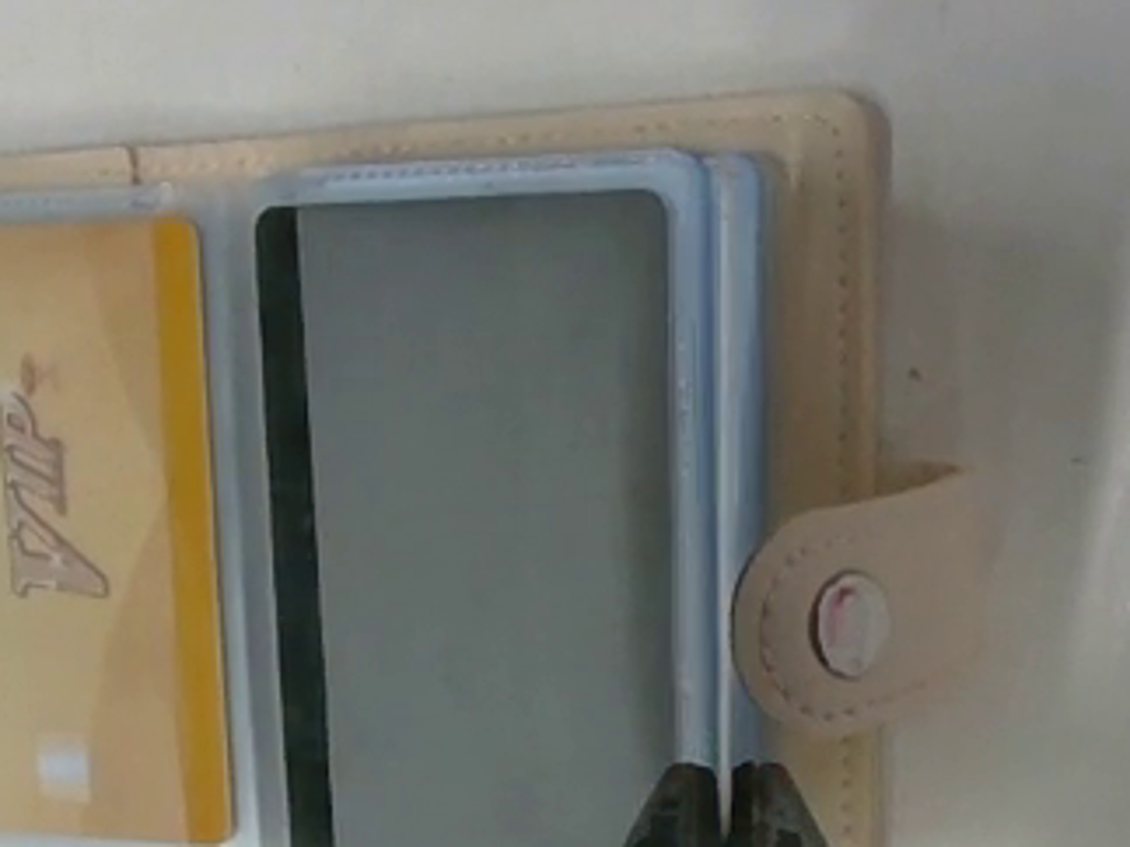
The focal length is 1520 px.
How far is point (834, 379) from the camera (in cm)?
17.8
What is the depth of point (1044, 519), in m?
0.176
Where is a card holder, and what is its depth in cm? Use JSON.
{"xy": [435, 369], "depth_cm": 18.7}
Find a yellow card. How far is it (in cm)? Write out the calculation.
Location: (33, 320)
Endpoints: (24, 225), (59, 833)
Size in pixels = √((59 - 24)² + (833 - 225)²) = 609 px
Physical size ≈ 8.6 cm
Depth = focal length × physical size / size in pixels = 1520 × 8.6 / 609 = 21.5 cm
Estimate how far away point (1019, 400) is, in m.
0.175
